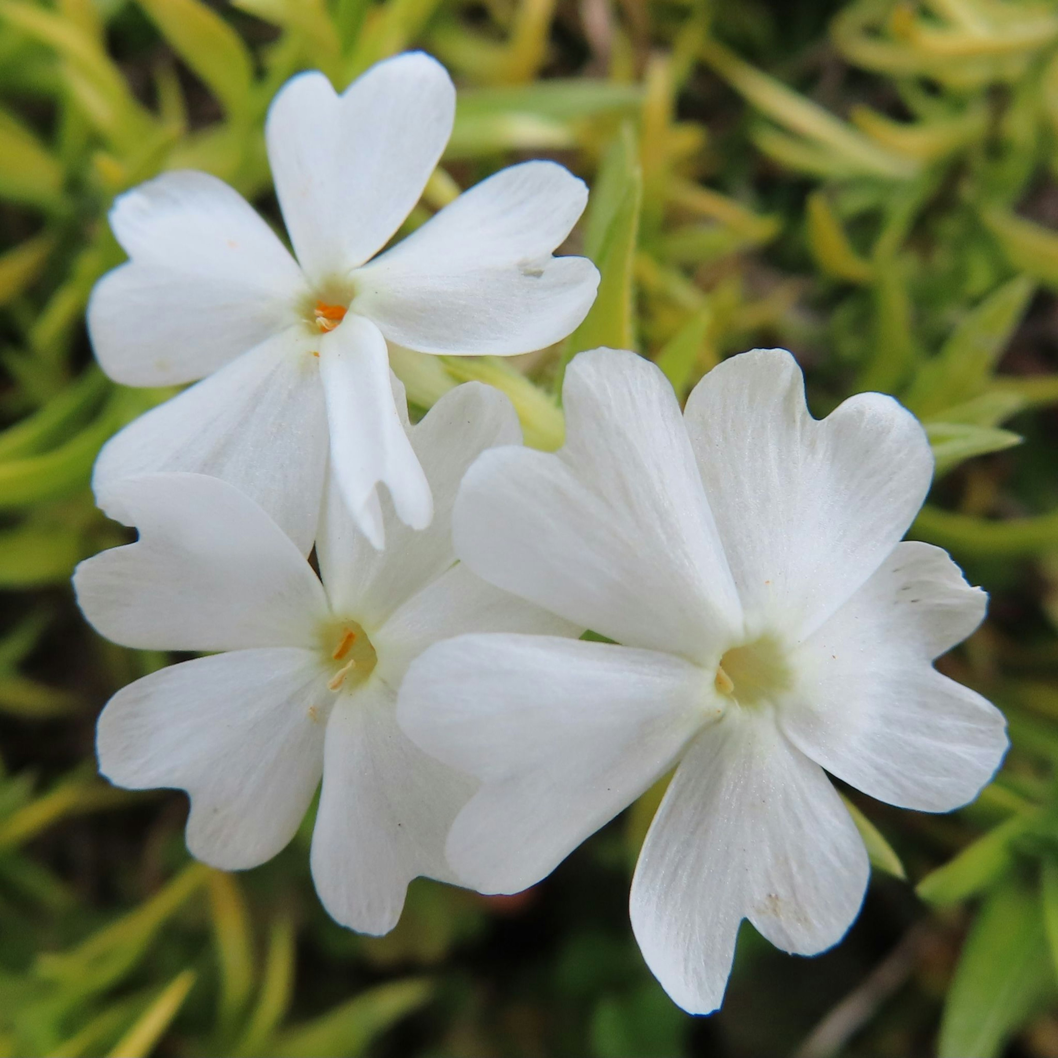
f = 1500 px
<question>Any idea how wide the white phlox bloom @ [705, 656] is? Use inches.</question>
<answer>0.7 inches</answer>
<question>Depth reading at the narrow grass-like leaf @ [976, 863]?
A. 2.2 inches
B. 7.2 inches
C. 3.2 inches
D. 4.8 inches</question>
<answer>A</answer>
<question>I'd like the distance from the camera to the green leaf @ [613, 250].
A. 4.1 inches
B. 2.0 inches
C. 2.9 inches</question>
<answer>B</answer>
